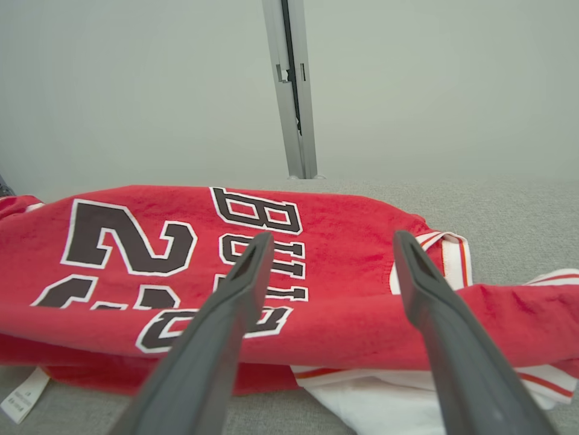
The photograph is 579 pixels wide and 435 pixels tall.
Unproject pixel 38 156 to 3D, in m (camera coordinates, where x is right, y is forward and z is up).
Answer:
(-0.742, 0.936, 0.182)

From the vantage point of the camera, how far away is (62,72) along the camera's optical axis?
2.540 feet

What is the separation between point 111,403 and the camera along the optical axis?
19.7 centimetres

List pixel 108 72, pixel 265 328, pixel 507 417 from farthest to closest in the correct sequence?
pixel 108 72 → pixel 265 328 → pixel 507 417

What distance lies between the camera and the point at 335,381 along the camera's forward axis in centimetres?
16.7

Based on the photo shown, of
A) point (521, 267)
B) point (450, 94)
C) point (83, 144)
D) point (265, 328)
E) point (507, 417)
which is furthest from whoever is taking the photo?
point (83, 144)

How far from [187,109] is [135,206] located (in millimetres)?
609

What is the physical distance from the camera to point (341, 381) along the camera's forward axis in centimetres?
16.7

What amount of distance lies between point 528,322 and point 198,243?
19.7 centimetres

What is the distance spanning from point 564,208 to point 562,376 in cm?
26.0

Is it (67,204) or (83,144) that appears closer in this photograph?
(67,204)

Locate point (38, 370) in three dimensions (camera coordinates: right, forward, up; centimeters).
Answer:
(-18.0, 22.5, -11.0)

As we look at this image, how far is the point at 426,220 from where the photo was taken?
1.015 feet

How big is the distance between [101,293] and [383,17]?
63.9cm

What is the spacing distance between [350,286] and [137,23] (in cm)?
76.0

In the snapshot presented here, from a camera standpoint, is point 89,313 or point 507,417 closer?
point 507,417

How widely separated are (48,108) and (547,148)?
4.099 ft

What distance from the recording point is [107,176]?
916 mm

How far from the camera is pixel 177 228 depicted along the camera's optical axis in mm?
217

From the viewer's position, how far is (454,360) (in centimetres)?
6.1

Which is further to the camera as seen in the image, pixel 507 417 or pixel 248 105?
pixel 248 105

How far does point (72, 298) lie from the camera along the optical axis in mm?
190

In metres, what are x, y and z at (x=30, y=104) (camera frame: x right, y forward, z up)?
(-0.697, 0.846, 0.305)
